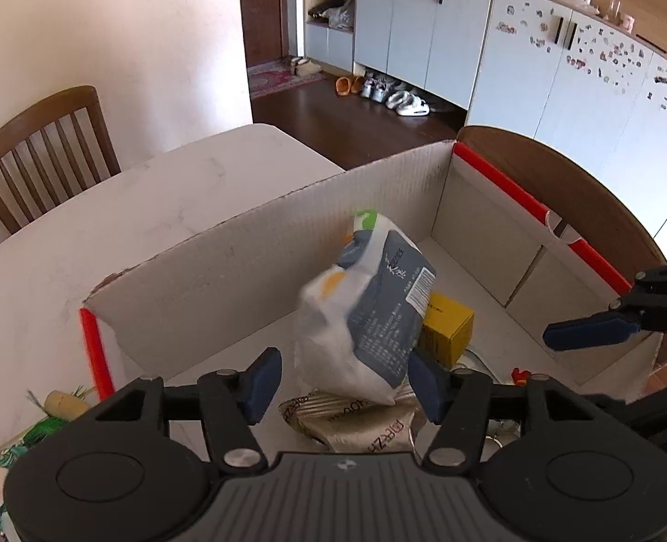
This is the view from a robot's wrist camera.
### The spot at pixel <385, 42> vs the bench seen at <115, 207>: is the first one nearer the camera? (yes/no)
No

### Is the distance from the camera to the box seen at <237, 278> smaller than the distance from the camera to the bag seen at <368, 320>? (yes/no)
No

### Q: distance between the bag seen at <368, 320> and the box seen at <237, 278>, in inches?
Looks like 3.6 inches.

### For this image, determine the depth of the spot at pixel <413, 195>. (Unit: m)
Its depth is about 0.266 meters.

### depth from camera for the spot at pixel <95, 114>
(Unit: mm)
The depth is 736 millimeters.

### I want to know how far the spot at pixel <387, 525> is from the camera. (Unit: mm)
43 millimeters from the camera.

